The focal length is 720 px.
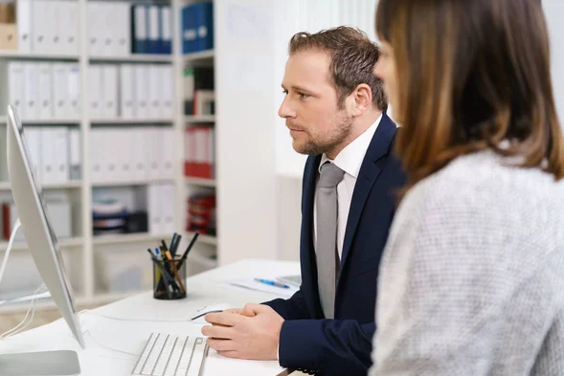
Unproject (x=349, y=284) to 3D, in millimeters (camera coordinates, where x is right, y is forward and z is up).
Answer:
(148, 1556, -210)

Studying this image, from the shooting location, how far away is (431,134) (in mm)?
808

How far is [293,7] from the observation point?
398 cm

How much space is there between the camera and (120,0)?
4337mm

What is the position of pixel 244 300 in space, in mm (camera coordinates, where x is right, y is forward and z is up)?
(-98, 1886, -298)

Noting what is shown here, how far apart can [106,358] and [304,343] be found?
40cm

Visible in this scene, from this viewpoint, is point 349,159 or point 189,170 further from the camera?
point 189,170

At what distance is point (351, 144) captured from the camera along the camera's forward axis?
172cm

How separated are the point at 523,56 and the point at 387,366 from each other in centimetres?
39

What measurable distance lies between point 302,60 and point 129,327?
0.77 meters

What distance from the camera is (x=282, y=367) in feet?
4.51

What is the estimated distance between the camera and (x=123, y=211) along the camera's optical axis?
14.0 ft

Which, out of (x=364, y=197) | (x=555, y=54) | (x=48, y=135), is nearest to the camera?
(x=364, y=197)

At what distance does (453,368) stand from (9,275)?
12.7ft

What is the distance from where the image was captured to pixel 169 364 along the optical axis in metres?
1.36

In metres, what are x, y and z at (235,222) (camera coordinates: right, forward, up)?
(-0.26, 4.03, -0.19)

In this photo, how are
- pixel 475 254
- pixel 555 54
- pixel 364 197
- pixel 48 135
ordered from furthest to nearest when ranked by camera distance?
1. pixel 48 135
2. pixel 555 54
3. pixel 364 197
4. pixel 475 254

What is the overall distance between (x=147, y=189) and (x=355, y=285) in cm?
284

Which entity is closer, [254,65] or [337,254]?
[337,254]

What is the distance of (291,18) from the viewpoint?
13.1 feet

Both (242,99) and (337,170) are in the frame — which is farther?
(242,99)

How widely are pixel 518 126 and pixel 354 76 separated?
37.5 inches

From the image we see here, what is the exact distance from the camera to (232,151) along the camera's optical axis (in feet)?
13.1
